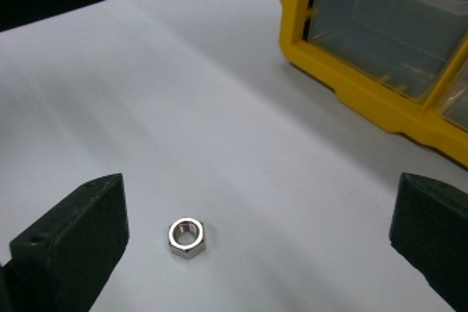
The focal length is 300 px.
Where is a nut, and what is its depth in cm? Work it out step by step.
Location: (185, 225)
Opposite edges: (187, 218), (187, 258)
Size in pixels = 258 − 218 = 40 px
True size ≈ 2.3 cm
Distance = focal length × true size / size in pixels = 300 × 2.3 / 40 = 17.2 cm
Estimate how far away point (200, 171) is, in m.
0.216
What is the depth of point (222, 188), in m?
0.207
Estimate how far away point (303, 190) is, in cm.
20.4
